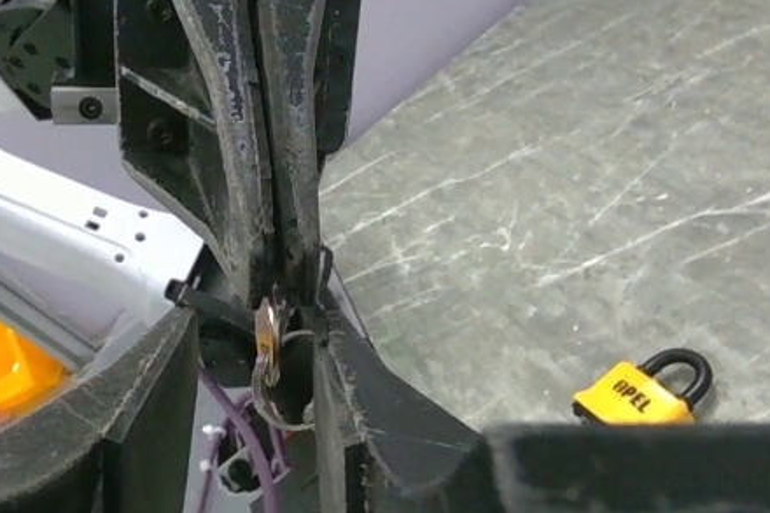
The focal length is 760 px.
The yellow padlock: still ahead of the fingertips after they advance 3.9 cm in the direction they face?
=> Yes
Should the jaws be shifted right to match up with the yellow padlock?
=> Yes
